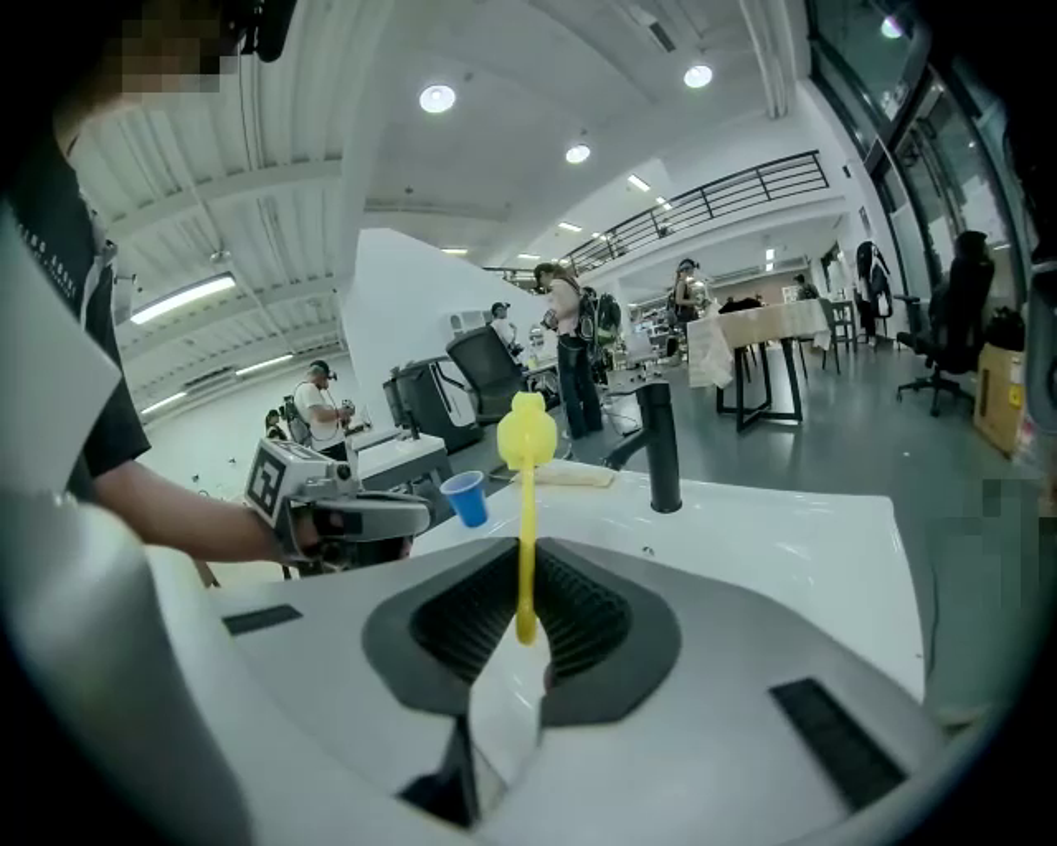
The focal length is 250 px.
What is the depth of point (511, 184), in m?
3.163
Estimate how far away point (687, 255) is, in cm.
402.7
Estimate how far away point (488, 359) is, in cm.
145.0
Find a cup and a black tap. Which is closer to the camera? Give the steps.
Cup: pixel (464, 489), depth ≈ 38.2 cm
Black tap: pixel (654, 437), depth ≈ 28.5 cm
Compare the depths: 28.5 < 38.2
Closer to the camera: black tap
